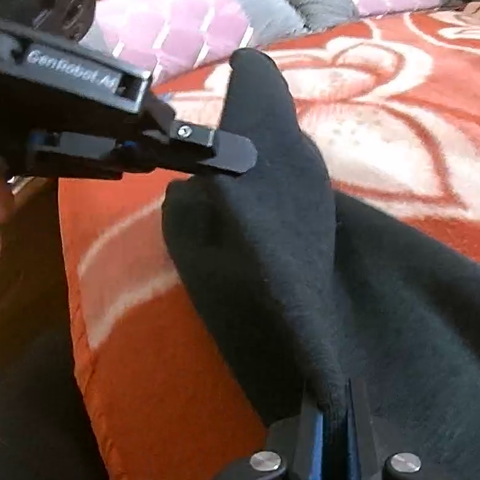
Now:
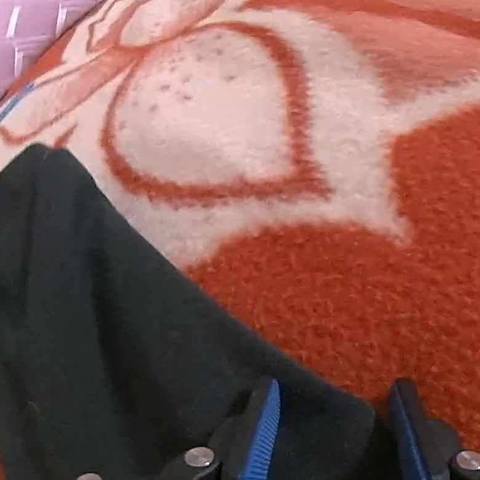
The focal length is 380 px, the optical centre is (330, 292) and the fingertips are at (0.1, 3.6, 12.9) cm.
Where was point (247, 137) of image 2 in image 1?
[408, 173]
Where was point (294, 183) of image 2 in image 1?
[445, 199]
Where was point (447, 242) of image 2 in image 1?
out of view
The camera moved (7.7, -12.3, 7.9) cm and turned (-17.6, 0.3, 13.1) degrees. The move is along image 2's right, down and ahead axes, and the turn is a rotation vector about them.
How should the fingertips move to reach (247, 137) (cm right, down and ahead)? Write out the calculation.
Same point in image 1: (408, 173)
Lens distortion: large, but it mostly cancels out here
Corrected for the turn = (408, 173) rotated by (17.6, -0.3, -13.1) degrees = (370, 9)
Parallax in y = 9 - 137 = -128 px
Pixels from centre = 9 - 292 = -283 px
Depth = (focal length * move down - pixels from centre * move ahead) / parallax = (380 * (-12.3) - (-283) * 7.9) / (-128) = (-4674 - (-2235.7)) / (-128) = -2438.3 / (-128) = 19.0 cm
Right of the camera: about -4.5 cm
Down from the camera: about -8.4 cm
From the fingertips = (right, down, depth) - fingertips = (-4.5, -8.4, 19.0) - (0.1, 3.6, 12.9) = (-4.6, -12.0, 6.1) cm
If I closed now, would that point be between the fingertips? no
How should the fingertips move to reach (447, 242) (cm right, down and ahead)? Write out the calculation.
Same point in image 1: out of view, so can't triangulate
Estimated depth: about 13.6 cm
Right of the camera: about 4.4 cm
Down from the camera: about -1.9 cm
From the fingertips = (right, down, depth) - fingertips = (4.4, -1.9, 13.6) - (0.1, 3.6, 12.9) = (4.3, -5.5, 0.7) cm
If I closed now, would that point be between the fingertips? no
